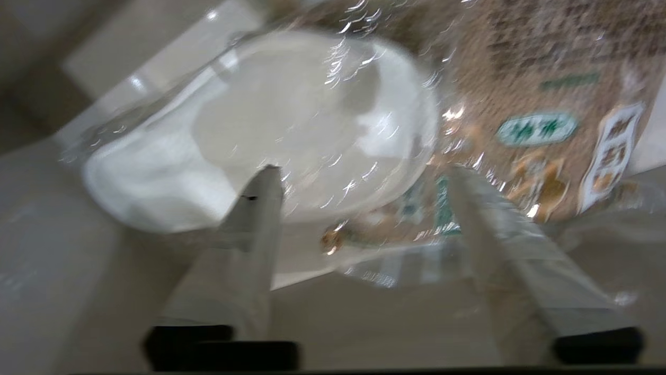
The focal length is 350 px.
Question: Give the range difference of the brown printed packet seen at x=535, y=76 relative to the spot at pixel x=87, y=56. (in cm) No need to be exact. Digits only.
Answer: -8

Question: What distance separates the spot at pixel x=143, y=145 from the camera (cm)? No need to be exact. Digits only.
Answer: 30

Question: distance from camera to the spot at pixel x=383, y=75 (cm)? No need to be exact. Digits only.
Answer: 20

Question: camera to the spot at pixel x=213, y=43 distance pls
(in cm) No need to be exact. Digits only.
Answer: 24

